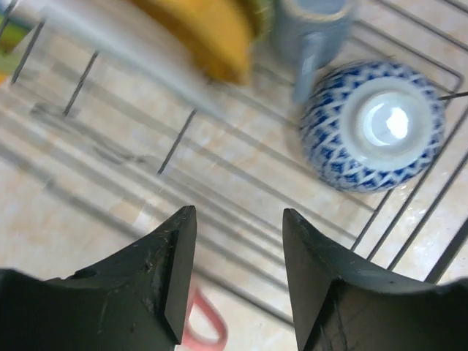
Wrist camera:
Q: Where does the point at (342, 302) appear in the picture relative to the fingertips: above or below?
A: below
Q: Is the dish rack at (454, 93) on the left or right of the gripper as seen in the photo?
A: right
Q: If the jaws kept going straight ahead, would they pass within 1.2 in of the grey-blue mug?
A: no
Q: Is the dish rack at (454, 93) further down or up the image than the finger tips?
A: up
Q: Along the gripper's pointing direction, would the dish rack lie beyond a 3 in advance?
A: yes
